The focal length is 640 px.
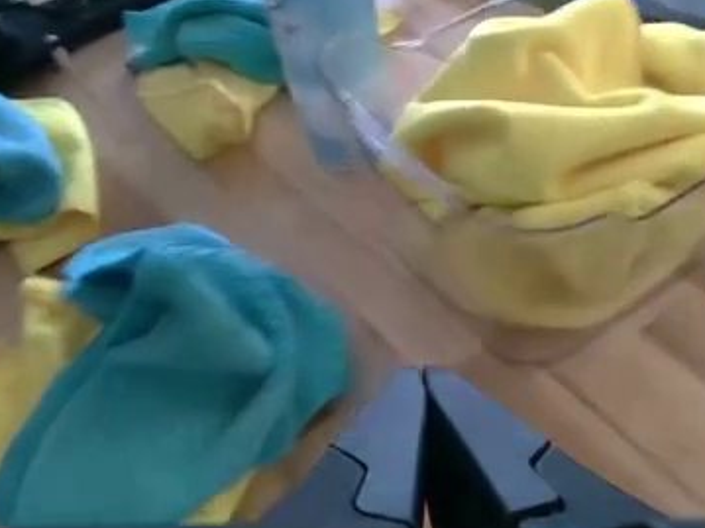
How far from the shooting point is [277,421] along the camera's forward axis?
0.843ft

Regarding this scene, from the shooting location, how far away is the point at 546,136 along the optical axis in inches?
10.25

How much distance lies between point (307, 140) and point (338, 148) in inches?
1.99

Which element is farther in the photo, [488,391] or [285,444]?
[488,391]

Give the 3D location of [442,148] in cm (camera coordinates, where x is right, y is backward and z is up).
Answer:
(4.3, -30.0, 5.4)

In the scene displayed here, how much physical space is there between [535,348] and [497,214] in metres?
0.074

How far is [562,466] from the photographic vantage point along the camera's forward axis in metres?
0.069

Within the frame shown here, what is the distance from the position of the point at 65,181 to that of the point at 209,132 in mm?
99

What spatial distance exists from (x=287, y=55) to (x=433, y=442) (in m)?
0.313

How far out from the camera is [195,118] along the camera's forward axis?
425 mm

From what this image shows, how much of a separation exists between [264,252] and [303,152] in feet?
0.295

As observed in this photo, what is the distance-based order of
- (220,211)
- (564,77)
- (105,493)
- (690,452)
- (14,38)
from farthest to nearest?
(14,38) > (220,211) > (564,77) > (690,452) > (105,493)

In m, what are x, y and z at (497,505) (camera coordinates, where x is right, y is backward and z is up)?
(0.015, -0.063, -0.024)

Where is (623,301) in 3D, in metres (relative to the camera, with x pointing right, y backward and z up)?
(0.132, -0.306, -0.018)

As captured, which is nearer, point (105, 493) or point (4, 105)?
point (105, 493)

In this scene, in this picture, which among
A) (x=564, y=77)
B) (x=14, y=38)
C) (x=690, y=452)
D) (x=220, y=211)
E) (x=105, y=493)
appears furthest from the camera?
(x=14, y=38)

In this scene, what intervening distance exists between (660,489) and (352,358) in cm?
15.1

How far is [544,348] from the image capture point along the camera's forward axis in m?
0.305

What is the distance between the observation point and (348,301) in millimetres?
347

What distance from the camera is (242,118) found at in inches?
16.42

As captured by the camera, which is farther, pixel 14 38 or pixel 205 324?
pixel 14 38

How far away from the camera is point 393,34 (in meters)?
0.512

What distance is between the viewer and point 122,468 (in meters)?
0.240
